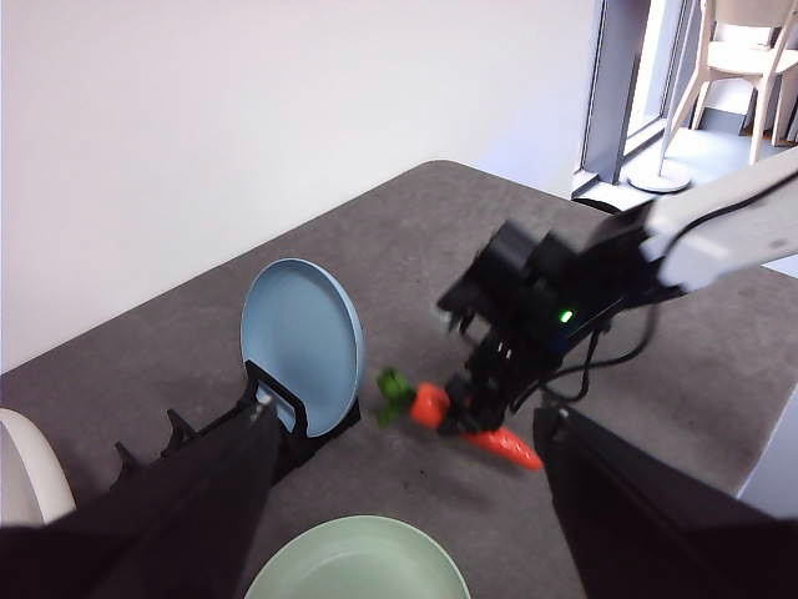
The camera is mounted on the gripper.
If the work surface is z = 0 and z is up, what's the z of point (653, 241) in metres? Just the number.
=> 0.293
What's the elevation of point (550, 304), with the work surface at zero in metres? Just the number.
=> 0.230
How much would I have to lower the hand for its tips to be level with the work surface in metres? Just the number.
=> 0.424
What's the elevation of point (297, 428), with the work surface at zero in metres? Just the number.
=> 0.039
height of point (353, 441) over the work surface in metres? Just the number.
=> 0.000
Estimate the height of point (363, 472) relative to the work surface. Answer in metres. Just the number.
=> 0.000
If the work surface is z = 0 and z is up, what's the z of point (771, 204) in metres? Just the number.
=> 0.329
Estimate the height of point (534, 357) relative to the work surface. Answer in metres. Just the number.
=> 0.174
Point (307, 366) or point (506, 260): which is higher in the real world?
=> point (506, 260)
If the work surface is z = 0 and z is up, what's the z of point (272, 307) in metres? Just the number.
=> 0.114
